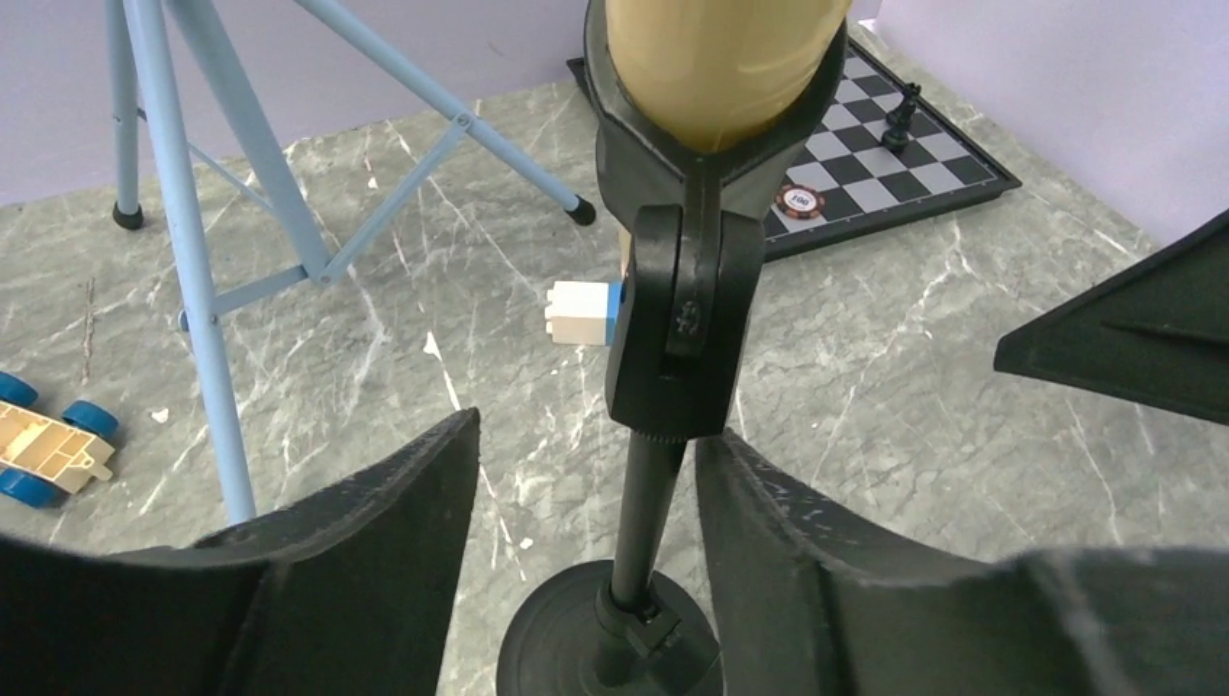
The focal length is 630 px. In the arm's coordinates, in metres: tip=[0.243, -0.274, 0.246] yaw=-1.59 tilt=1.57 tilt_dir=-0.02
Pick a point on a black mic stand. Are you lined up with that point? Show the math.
Black mic stand: pixel (638, 508)
Spot straight below the gripper: (574, 653)
Error right in the picture ≈ 0.012 m
Error up in the picture ≈ -0.016 m (measured parallel to the ground, though from here the point appears above the landing spot)
Picture right, in the arm's axes = (cos(yaw), sin(yaw)) = (cos(-1.59), sin(-1.59)) = (-0.019, -1.000)
Picture up, in the arm's axes = (-sin(yaw), cos(yaw)) = (1.000, -0.019)
Move = error right × picture right + error up × picture up = 0.012 × (-0.019, -1.000) + (-0.016) × (1.000, -0.019) = (-0.016, -0.012) m
New position = tip + move = (0.243, -0.274) + (-0.016, -0.012) = (0.227, -0.286) m
Length of the move = √((-0.016)² + (-0.012)²) = 0.02000 m
Lined up (within 0.02 m)? 0.02000 ≥ 0.02, so no
